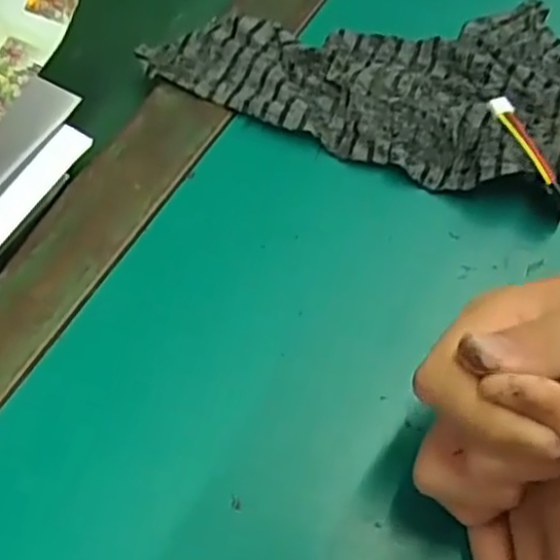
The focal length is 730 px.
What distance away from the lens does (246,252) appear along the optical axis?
369 mm

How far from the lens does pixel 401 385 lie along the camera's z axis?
0.335 m

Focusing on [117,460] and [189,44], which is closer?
[117,460]

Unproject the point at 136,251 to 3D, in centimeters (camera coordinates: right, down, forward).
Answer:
(-7.1, -1.4, 36.2)

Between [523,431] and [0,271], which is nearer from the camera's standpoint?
[523,431]

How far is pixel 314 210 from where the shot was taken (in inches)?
15.03

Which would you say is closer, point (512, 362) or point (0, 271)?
point (512, 362)

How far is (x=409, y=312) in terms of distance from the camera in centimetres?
35.3

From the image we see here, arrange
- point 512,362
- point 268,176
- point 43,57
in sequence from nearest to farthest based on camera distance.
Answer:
1. point 512,362
2. point 43,57
3. point 268,176

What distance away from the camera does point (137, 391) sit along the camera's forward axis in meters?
0.329

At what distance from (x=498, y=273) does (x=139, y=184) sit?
0.189 metres

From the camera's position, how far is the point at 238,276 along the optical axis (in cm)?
36.2

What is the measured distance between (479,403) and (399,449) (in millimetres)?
91

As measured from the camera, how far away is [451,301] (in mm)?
356

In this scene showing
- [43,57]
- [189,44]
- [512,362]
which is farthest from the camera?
[189,44]

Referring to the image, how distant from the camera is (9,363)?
0.342 meters

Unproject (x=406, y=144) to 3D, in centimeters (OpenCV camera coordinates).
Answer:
(6.6, -7.0, 38.7)

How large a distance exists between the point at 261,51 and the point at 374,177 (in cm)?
10.0

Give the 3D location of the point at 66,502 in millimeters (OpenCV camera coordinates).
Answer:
(-92, 95, 311)

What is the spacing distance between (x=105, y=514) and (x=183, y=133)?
20.2cm

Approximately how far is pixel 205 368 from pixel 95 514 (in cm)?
7.9

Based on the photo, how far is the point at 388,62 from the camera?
0.409 meters

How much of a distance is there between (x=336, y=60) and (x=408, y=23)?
28.6 centimetres
